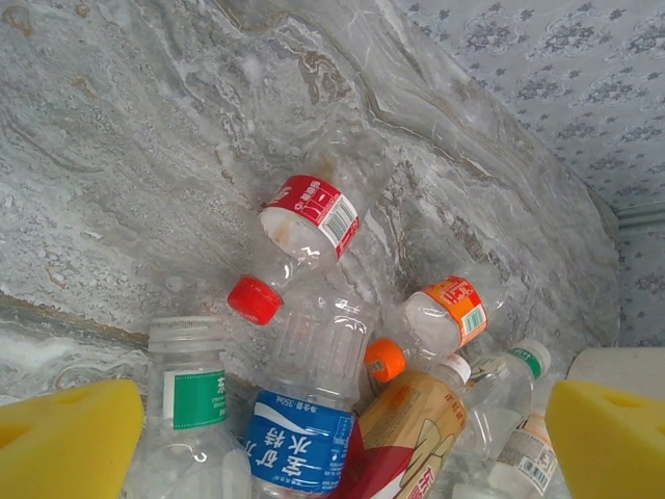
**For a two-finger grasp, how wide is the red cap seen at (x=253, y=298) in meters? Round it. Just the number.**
0.03

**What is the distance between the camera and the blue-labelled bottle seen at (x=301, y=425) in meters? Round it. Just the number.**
0.23

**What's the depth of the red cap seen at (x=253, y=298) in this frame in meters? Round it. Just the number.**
0.24

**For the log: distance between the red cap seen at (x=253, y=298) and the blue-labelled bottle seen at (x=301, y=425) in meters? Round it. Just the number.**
0.08

